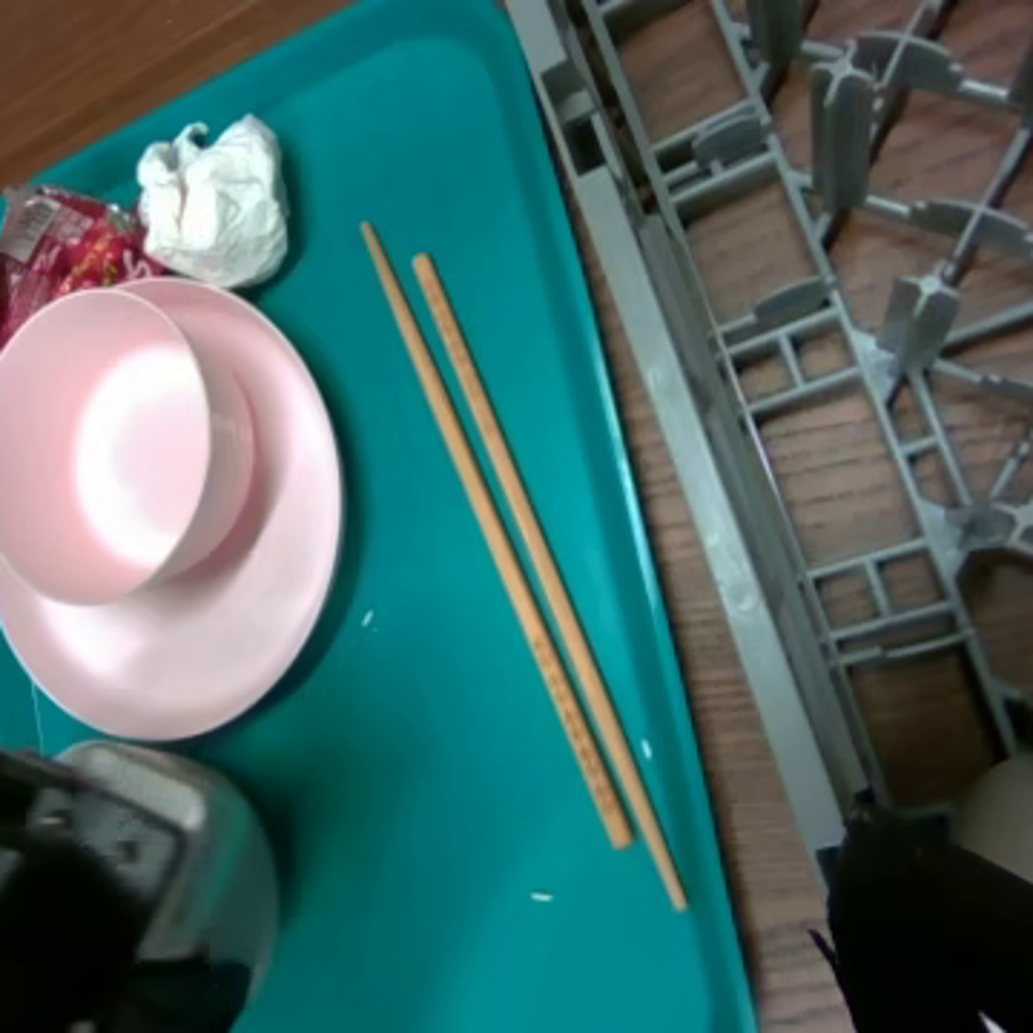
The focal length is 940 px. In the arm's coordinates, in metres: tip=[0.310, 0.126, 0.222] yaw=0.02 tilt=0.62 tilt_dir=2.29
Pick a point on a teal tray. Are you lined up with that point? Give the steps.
Teal tray: pixel (472, 916)
Going straight down, the gripper lands at: (683, 645)
Error right in the image ≈ -0.074 m
Error up in the image ≈ -0.101 m
Image right, in the arm's axes = (cos(yaw), sin(yaw)) = (cos(0.02), sin(0.02)) = (1.000, 0.020)
Image up, in the arm's axes = (-sin(yaw), cos(yaw)) = (-0.020, 1.000)
Move = error right × image right + error up × image up = -0.074 × (1.000, 0.020) + (-0.101) × (-0.020, 1.000) = (-0.072, -0.102) m
Target = tip + move = (0.310, 0.126) + (-0.072, -0.102) = (0.238, 0.024) m
Distance to move = √((-0.072)² + (-0.102)²) = 0.125 m
Lined up (within 0.02 m)? 0.125 ≥ 0.02, so no
